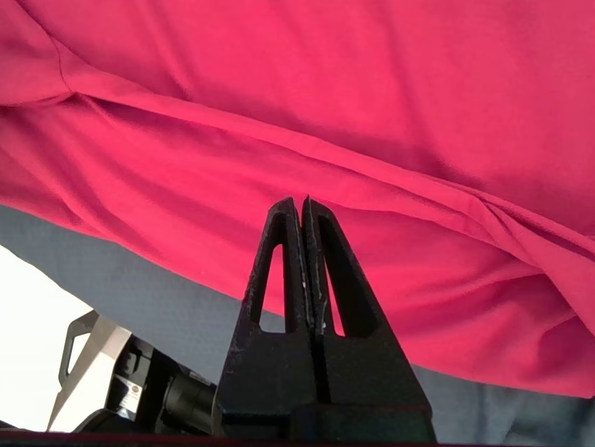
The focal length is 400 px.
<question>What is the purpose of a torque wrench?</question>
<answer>Tightening fasteners to a specified torque</answer>
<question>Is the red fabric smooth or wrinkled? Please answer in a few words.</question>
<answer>Wrinkled, with several folds</answer>
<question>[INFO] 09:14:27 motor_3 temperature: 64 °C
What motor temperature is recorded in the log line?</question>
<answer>The recorded motor temperature is 64 °C.</answer>
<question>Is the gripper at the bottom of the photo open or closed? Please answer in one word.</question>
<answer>Closed</answer>
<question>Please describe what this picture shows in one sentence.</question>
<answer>A black two-fingered gripper is positioned over a wrinkled pinkish-red cloth lying on a grey-blue fabric surface, with part of another mechanical device visible at the lower left.</answer>
<question>Which one is closer up, the spot at pixel (361, 94) or the spot at pixel (177, 353)? Tell me briefly.</question>
<answer>Going with the spot at pixel (361, 94).</answer>
